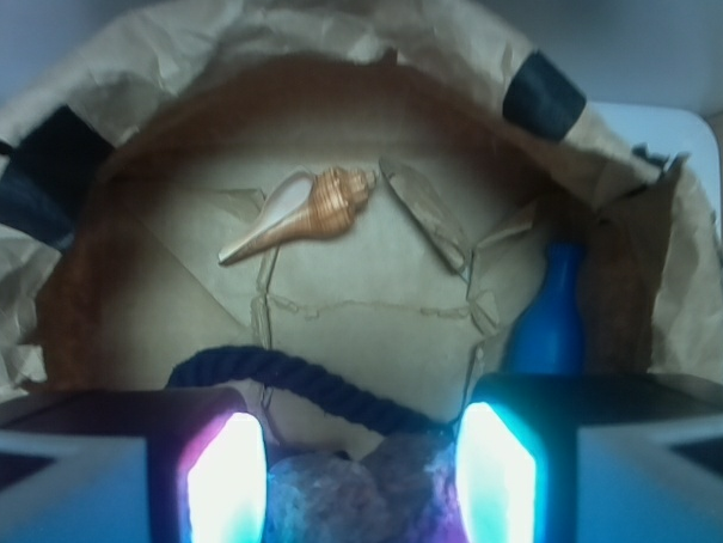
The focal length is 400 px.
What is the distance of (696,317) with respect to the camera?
0.113 m

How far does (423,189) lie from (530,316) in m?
0.080

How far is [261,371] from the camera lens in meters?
0.190

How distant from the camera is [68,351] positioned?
18.3 centimetres

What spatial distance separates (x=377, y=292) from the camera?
0.200 meters

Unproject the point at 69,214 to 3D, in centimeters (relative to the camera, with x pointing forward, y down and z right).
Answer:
(10.9, -1.7, -8.7)

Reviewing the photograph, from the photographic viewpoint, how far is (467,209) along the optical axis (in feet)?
0.656

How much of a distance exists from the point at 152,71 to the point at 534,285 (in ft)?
0.621

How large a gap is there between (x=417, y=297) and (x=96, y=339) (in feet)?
0.551

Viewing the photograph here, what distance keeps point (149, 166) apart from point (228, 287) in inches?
2.85

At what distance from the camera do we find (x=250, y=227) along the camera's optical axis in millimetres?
195

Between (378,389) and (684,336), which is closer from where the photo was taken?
(684,336)

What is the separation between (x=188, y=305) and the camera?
19.6 cm

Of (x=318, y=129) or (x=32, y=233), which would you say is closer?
(x=32, y=233)

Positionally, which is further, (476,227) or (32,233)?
(476,227)

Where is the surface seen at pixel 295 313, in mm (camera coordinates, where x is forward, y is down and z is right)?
(199, 21, -33)

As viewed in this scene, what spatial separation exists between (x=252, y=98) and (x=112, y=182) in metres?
0.086

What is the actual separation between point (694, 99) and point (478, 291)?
0.148 metres

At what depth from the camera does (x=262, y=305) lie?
7.73 inches

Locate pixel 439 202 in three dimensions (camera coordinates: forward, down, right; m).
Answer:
(0.199, -0.034, 0.039)

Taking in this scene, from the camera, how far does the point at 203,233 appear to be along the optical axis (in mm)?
195
